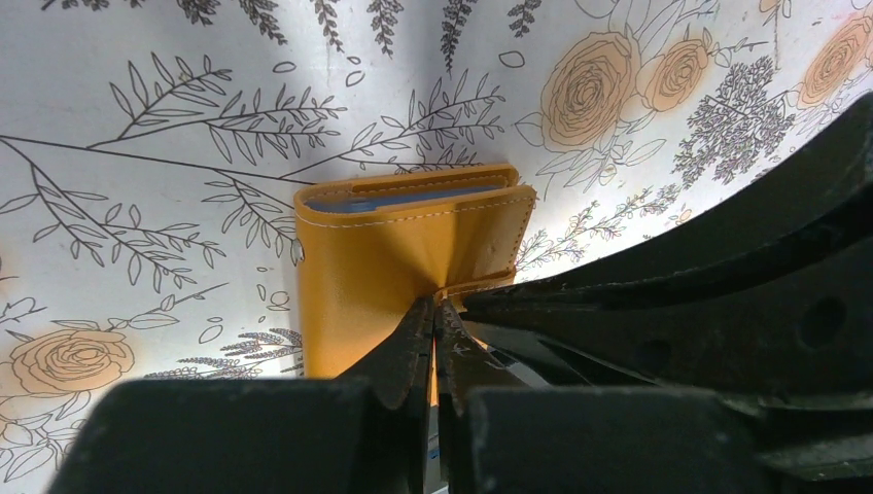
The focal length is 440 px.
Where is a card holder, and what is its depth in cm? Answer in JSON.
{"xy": [395, 252], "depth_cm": 13.1}
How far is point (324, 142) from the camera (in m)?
0.116
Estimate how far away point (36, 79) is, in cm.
8.3
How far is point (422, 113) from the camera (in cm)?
12.3
